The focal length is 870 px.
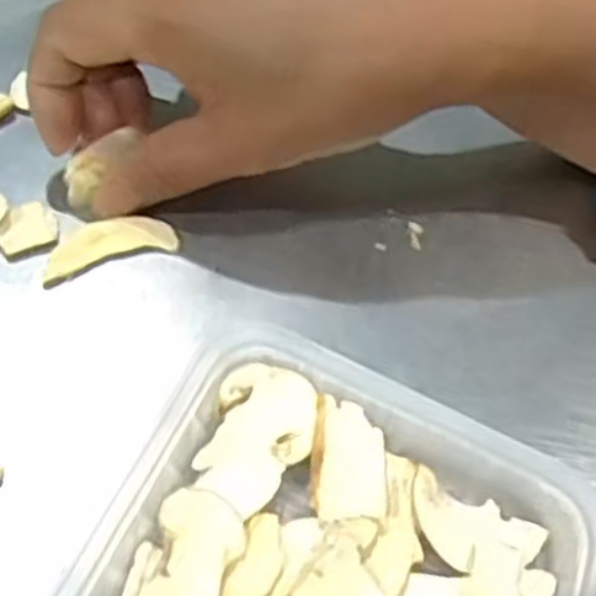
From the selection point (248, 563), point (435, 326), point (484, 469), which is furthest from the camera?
point (435, 326)

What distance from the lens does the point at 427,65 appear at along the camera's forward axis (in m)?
0.257

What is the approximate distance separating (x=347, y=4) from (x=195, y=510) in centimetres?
15.0

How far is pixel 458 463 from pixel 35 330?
14.0 cm

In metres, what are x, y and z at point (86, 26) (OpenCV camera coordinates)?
(-0.065, -0.083, 0.257)

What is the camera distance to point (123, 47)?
0.260 metres

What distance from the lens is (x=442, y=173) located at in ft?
1.117

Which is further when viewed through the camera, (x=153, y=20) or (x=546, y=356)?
(x=546, y=356)

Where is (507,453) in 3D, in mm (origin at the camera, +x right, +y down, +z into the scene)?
(60, 44, 259)

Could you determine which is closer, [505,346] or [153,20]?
[153,20]

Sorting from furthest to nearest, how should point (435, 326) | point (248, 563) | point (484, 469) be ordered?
1. point (435, 326)
2. point (484, 469)
3. point (248, 563)

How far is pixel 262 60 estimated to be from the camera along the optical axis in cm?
25.5

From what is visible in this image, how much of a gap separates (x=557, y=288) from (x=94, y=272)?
16.2 centimetres

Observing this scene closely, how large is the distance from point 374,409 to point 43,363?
0.347 feet

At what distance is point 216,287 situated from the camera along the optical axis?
298 mm

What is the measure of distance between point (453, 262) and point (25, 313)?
151mm

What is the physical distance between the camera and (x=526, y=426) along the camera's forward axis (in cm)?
29.3

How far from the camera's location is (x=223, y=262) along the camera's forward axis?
303mm

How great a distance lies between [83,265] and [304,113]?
0.093 metres

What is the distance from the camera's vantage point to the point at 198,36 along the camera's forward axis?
25.3 cm

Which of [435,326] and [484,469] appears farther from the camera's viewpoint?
[435,326]

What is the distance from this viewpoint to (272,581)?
0.239 metres

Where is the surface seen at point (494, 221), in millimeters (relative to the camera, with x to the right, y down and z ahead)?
(73, -29, 331)
